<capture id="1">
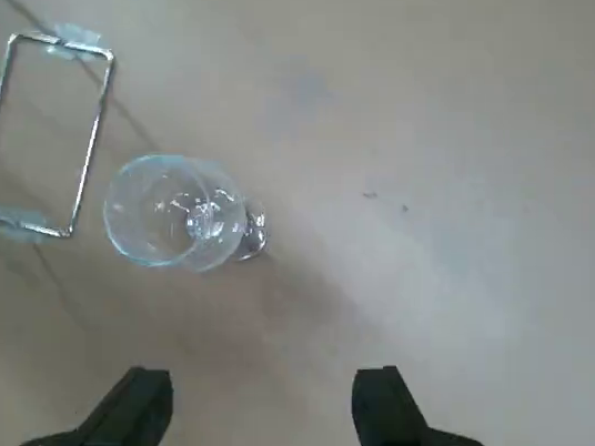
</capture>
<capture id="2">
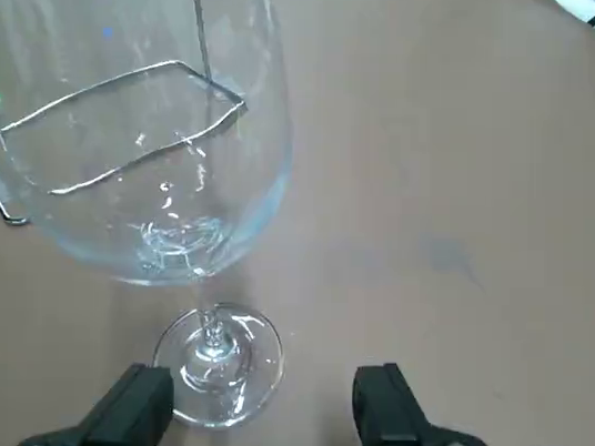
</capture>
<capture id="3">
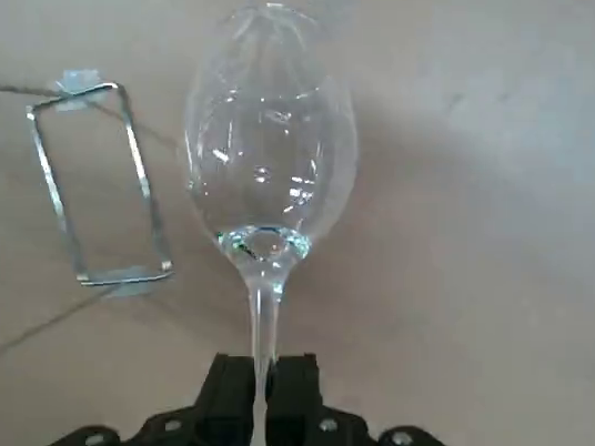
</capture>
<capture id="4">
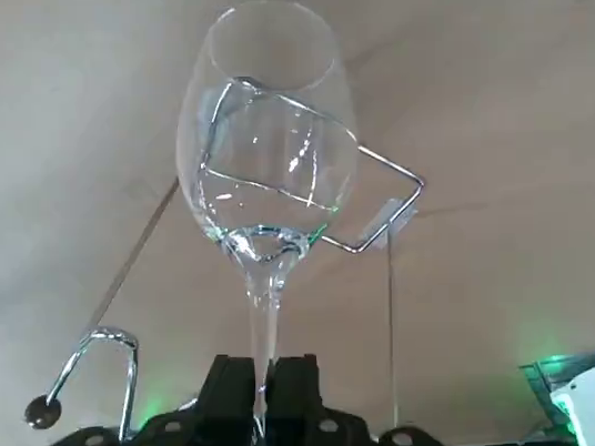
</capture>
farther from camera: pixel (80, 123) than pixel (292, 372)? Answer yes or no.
yes
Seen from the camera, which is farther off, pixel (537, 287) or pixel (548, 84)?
pixel (537, 287)
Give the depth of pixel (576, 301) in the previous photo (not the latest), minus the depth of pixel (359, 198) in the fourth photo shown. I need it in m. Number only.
-0.082
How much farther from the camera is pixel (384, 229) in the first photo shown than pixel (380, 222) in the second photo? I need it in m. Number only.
0.128
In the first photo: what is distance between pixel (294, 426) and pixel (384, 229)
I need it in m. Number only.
0.216
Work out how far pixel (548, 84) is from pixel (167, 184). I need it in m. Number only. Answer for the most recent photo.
0.348
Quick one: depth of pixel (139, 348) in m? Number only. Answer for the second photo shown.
0.228
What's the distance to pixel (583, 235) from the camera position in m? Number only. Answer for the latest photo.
0.414
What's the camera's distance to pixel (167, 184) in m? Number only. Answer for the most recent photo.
0.442
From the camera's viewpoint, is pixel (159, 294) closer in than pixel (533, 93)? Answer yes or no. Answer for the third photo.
no
